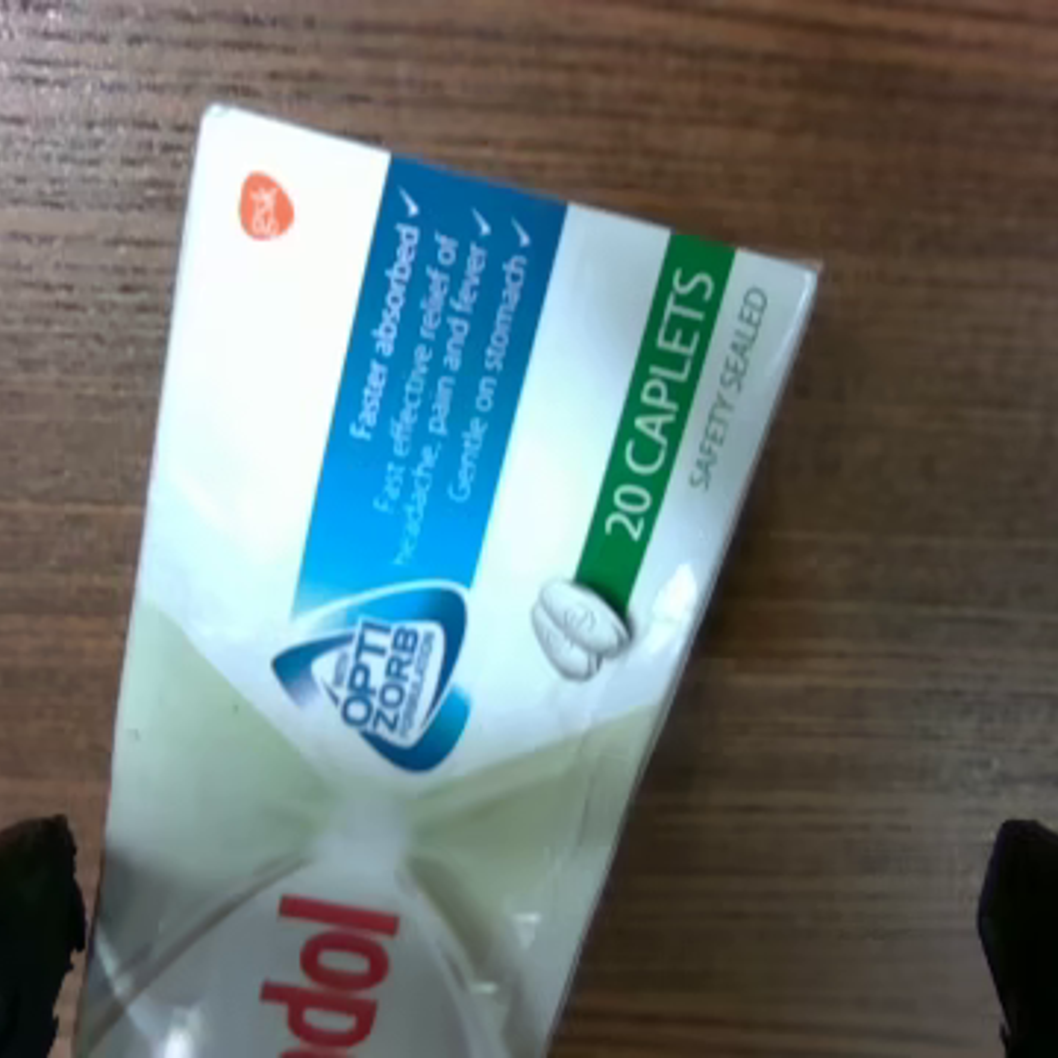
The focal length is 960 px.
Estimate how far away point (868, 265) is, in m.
0.104
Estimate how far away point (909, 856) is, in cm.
12.8
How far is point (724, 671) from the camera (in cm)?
11.9
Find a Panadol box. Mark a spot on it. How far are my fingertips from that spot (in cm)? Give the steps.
Where the fingertips would meet: at (528, 868), depth ≈ 9.5 cm
Panadol box: at (480, 362), depth ≈ 7.8 cm
Ahead = object depth - fingertip depth = 7.8 - 9.5 = -1.7 cm
Right of the fingertips ≈ -0.4 cm
Down from the fingertips ≈ -4.7 cm
Distance = sqrt(ahead^2 + right^2 + down^2) = sqrt((-1.7)^2 + (-0.4)^2 + (-4.7)^2) = 5.0 cm
